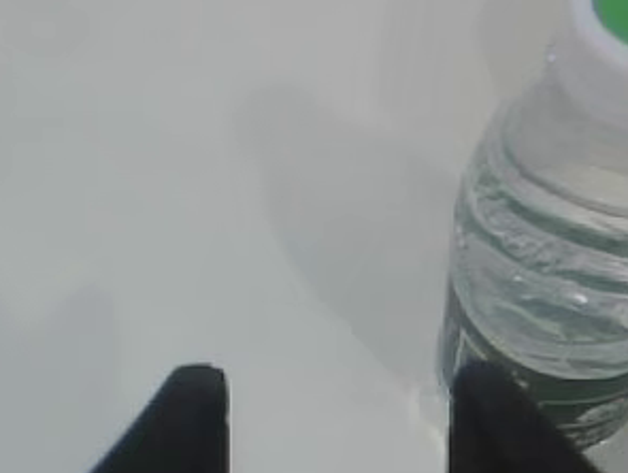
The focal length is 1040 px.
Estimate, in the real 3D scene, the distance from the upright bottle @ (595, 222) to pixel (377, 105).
18.8 cm.
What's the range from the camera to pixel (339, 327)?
34.2 cm.
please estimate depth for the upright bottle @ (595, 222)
20.8 cm.
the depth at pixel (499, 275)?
23.1 cm.
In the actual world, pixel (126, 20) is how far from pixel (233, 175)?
8.9 cm.
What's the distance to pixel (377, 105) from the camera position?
38.8 cm.
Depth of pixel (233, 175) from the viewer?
37.3 cm.
